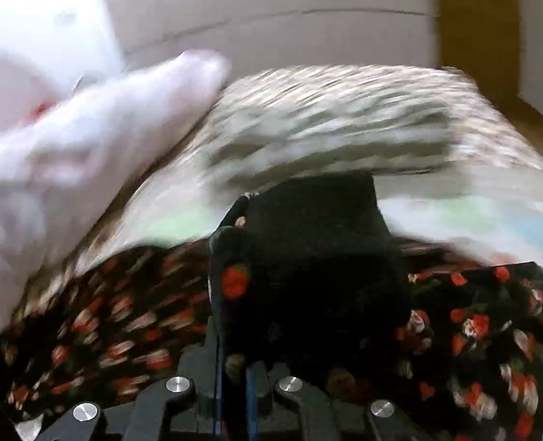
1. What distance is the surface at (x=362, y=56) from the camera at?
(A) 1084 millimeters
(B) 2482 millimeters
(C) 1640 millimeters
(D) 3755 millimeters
(C) 1640 millimeters
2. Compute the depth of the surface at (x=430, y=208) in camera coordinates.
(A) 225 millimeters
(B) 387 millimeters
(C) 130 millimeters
(B) 387 millimeters
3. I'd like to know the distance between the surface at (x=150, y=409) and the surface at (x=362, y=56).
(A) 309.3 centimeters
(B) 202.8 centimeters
(B) 202.8 centimeters
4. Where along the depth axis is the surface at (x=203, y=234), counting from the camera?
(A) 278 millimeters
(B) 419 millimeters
(B) 419 millimeters
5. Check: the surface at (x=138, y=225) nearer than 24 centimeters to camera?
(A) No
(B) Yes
(A) No
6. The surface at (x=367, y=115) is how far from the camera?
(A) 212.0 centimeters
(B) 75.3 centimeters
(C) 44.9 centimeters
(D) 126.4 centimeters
(C) 44.9 centimeters
